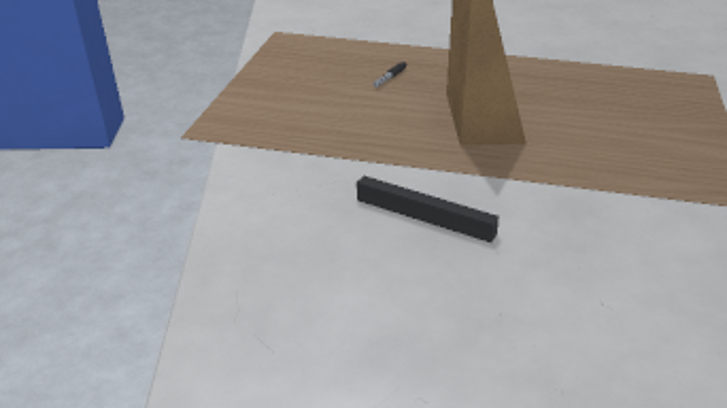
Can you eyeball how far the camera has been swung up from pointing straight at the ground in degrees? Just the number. 55
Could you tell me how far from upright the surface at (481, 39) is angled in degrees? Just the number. 0
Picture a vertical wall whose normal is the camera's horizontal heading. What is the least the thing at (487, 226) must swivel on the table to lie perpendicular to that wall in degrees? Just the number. 60
